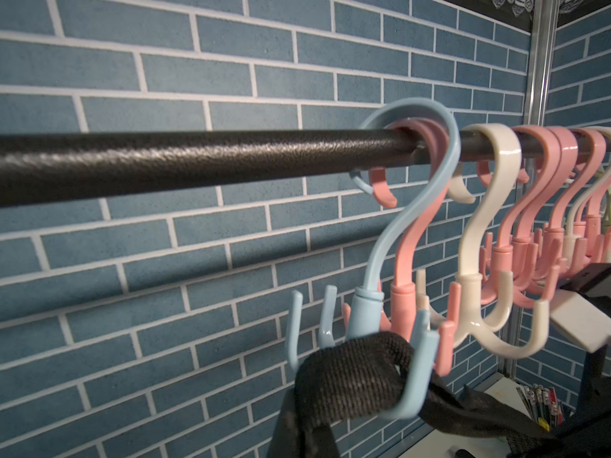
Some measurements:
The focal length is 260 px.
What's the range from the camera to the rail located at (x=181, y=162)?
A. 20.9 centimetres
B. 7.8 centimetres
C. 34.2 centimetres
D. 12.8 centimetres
B
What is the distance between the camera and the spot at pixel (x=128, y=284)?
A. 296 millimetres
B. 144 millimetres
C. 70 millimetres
A
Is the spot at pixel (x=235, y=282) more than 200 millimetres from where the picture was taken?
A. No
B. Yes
B
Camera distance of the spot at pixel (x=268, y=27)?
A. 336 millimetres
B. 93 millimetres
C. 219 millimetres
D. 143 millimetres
A
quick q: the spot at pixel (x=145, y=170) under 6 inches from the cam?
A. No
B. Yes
B
